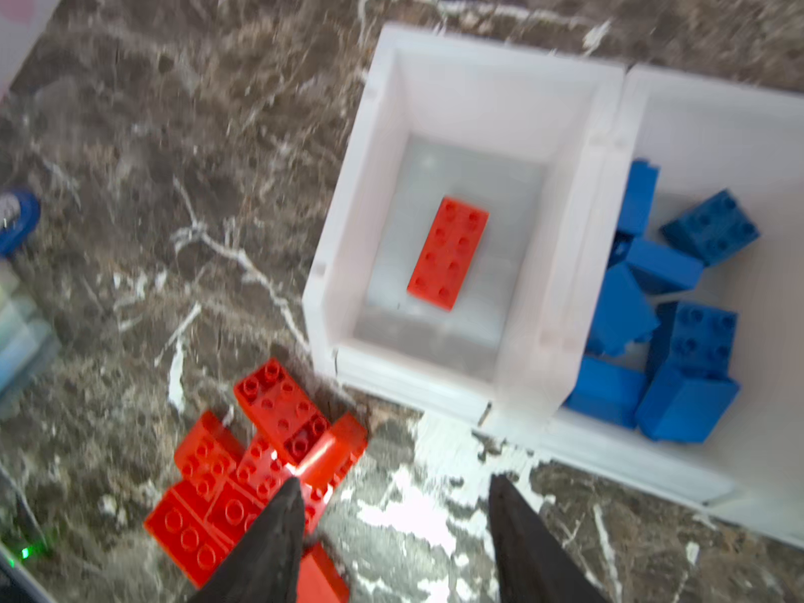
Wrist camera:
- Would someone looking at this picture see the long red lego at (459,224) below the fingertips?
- No.
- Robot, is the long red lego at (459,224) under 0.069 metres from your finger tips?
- No.
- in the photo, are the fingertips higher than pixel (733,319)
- No.
